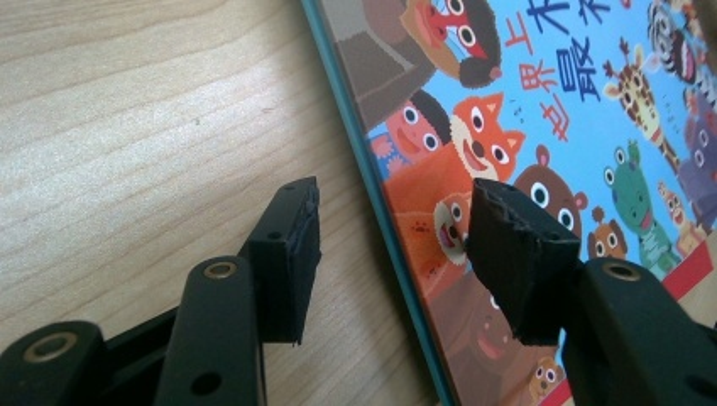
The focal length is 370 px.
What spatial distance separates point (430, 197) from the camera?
4.03 inches

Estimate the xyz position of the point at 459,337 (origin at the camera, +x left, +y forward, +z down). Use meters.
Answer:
(-0.029, 0.102, 0.038)

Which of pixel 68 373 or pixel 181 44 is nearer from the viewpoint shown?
pixel 68 373

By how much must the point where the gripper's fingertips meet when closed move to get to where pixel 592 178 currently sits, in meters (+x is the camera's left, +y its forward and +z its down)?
(-0.095, 0.051, -0.017)

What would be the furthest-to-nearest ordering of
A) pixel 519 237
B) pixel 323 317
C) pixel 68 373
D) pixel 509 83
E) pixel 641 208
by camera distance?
pixel 641 208 → pixel 509 83 → pixel 323 317 → pixel 519 237 → pixel 68 373

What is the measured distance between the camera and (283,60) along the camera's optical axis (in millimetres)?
110

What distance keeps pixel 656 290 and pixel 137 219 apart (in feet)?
0.351

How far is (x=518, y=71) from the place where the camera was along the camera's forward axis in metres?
0.139

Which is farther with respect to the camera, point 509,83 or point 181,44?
point 509,83

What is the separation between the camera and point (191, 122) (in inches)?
3.75

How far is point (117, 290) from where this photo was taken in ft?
0.271

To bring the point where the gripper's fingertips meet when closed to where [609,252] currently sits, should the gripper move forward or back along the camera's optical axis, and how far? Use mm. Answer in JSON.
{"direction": "forward", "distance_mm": 53}

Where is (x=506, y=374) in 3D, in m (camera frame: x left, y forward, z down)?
(-0.046, 0.113, 0.054)

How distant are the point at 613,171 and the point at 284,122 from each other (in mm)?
157

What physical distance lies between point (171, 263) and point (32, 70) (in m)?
0.052

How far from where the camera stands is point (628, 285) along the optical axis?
6.4 centimetres

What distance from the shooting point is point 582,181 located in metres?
0.159

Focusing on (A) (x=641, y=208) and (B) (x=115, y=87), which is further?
(A) (x=641, y=208)

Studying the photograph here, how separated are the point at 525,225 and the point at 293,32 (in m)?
0.087

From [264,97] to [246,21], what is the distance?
2.3cm

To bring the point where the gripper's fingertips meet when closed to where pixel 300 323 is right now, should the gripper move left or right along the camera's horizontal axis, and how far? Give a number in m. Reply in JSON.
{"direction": "left", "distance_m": 0.022}

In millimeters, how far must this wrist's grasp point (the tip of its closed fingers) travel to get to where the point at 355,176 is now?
19

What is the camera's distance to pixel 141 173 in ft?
0.290

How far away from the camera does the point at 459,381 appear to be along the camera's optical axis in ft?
0.330

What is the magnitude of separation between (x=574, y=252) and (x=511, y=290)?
16 millimetres

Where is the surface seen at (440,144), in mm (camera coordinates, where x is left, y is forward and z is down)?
(-24, 107, -17)

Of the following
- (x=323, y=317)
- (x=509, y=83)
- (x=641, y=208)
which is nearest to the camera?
(x=323, y=317)
